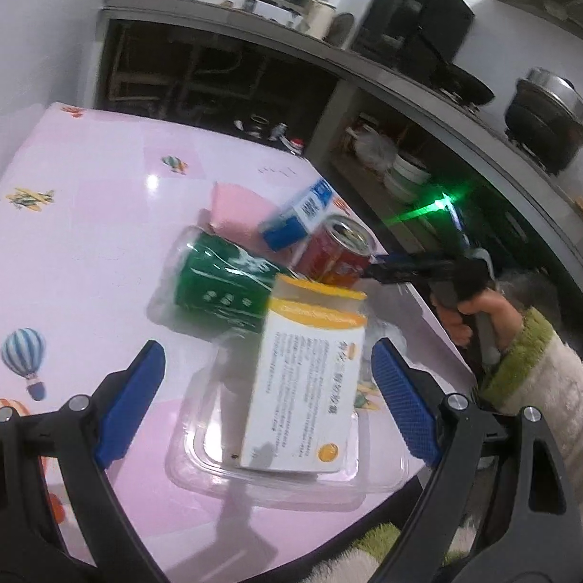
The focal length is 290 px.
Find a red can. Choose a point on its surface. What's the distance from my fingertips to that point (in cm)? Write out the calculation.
Where the fingertips would meet: at (268, 343), depth ≈ 13.1 cm
Red can: at (335, 249), depth ≈ 26.7 cm
Ahead = object depth - fingertip depth = 26.7 - 13.1 = 13.6 cm
Right of the fingertips ≈ 6.1 cm
Down from the fingertips ≈ -5.1 cm
Total distance = √(ahead² + right² + down²) = √(13.6² + 6.1² + (-5.1)²) = 15.8 cm
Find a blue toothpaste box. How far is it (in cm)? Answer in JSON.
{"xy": [299, 213], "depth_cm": 28.7}
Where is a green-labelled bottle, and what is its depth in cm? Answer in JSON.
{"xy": [220, 283], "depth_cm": 22.6}
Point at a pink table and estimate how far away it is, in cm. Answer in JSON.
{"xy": [76, 259], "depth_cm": 24.2}
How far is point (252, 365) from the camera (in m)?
0.245
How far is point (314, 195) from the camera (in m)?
0.364
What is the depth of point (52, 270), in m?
0.222
